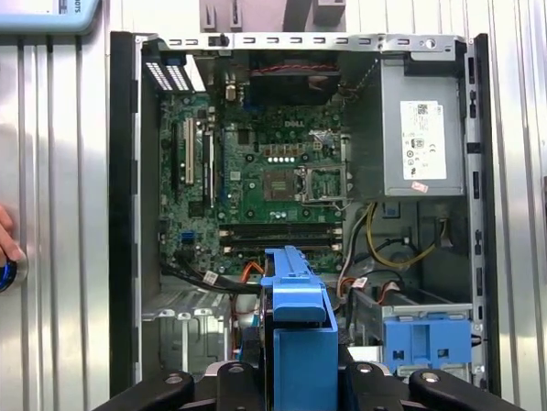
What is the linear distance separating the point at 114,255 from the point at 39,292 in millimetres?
255

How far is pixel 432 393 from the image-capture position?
0.103m

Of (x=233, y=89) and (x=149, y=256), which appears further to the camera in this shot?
(x=233, y=89)

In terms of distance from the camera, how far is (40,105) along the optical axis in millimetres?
499

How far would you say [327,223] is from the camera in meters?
0.484

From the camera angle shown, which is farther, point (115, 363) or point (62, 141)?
point (62, 141)

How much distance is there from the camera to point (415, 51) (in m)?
0.350

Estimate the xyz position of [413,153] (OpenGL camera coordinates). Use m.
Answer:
(0.137, 0.051, -0.356)

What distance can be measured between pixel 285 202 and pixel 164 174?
16.5cm

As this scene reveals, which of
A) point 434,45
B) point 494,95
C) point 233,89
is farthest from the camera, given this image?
point 494,95

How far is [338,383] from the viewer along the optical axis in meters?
0.119

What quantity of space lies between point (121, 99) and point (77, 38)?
0.264 m

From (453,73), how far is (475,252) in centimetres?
17.7

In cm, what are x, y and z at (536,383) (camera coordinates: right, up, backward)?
(37.6, -25.4, -51.9)

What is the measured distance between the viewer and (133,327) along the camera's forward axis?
32.6 centimetres

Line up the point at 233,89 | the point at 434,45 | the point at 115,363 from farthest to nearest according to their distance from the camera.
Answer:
the point at 233,89, the point at 434,45, the point at 115,363

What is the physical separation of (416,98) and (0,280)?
53.7 cm

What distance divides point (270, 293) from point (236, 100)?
39.0 centimetres

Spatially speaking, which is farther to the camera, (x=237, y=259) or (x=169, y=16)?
(x=169, y=16)

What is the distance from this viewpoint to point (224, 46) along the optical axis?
0.337m

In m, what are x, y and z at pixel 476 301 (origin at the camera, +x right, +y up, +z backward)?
(0.193, -0.091, -0.344)

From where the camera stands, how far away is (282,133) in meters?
0.493

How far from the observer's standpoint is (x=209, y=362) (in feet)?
1.599
